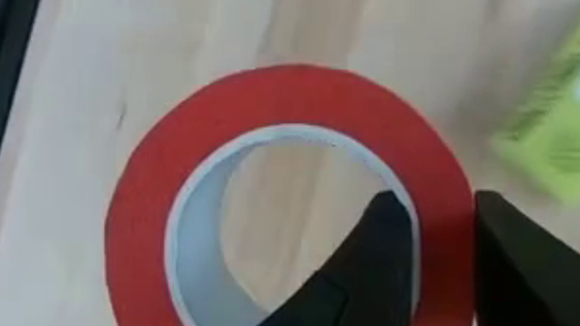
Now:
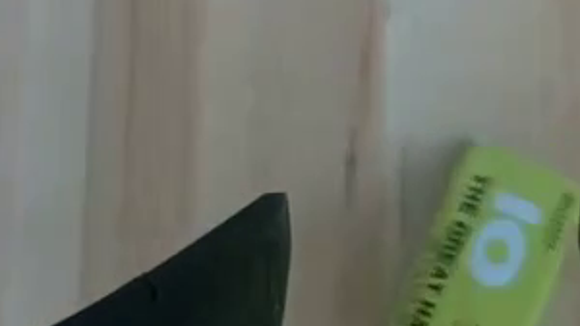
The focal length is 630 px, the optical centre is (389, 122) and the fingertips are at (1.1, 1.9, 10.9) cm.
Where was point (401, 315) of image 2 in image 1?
[514, 114]
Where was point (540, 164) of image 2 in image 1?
out of view
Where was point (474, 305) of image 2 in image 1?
[577, 119]
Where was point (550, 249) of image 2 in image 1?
out of view
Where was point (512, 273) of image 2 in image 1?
out of view
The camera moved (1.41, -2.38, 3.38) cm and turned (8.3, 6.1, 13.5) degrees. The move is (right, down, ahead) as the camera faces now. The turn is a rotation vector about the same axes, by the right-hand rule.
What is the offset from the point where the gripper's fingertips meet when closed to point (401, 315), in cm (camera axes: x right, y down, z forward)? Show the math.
In image 1: (514, 114)
Lens distortion: small
With the camera's turn undone = (514, 114) rotated by (-8.3, -6.1, -13.5) degrees = (452, 183)
Shift in y = 183 - 315 = -132 px
Pixels from centre = 183 - 122 = 61 px
Depth = (focal length * move down - pixels from centre * move ahead) / shift = (630 * (-2.38) - 61 * 3.38) / (-132) = (-1499.4 - 206.18) / (-132) = -1705.58 / (-132) = 12.9 cm
Right of the camera = (x - centre x) * depth / focal length = (401 - 389) * 12.9 / 630 = 0.2 cm
Down from the camera = (y - centre y) * depth / focal length = (315 - 122) * 12.9 / 630 = 4.0 cm
From the fingertips = (right, down, depth) - fingertips = (0.2, 4.0, 12.9) - (1.1, 1.9, 10.9) = (-0.9, 2.1, 2.0) cm
Between the fingers? no
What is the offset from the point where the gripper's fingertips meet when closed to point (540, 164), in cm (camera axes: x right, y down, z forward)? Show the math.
In image 1: out of view, so can't triangulate
Estimated depth ≈ 13.8 cm
Right of the camera = (x - centre x) * depth / focal length = (540 - 389) * 13.8 / 630 = 3.3 cm
Down from the camera = (y - centre y) * depth / focal length = (164 - 122) * 13.8 / 630 = 0.9 cm
From the fingertips = (right, down, depth) - fingertips = (3.3, 0.9, 13.8) - (1.1, 1.9, 10.9) = (2.2, -1.0, 2.9) cm
Between the fingers? no
